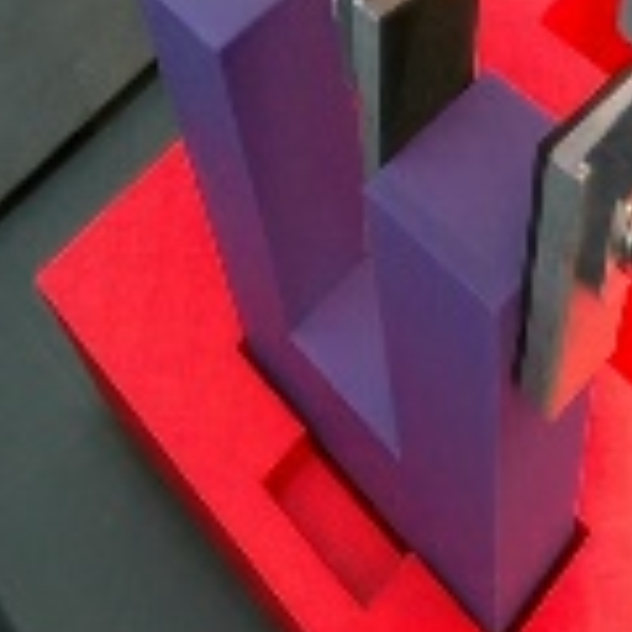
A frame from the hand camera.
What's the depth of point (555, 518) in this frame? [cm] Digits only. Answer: 18.7
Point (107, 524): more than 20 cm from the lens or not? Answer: Yes.
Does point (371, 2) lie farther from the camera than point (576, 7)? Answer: No.
